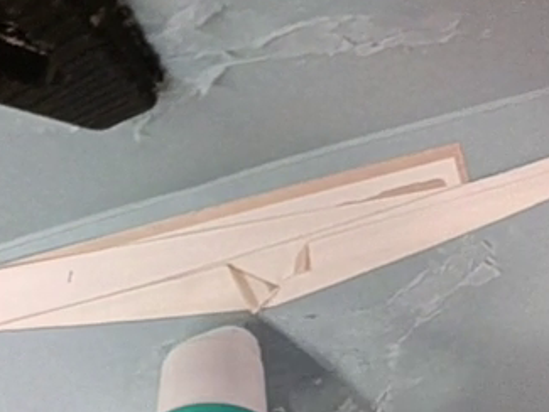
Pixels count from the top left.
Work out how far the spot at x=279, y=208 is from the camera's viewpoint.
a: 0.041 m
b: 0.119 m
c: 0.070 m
b
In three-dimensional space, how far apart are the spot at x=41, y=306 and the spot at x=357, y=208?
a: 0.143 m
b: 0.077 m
b
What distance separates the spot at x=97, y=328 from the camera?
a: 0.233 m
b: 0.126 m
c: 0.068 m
b
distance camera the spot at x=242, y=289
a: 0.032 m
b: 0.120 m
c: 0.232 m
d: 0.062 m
b
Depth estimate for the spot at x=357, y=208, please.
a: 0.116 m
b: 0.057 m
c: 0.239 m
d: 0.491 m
a
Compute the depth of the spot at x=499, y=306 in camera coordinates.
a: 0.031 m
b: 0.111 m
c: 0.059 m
b
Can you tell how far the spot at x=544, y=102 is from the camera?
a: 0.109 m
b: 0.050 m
a
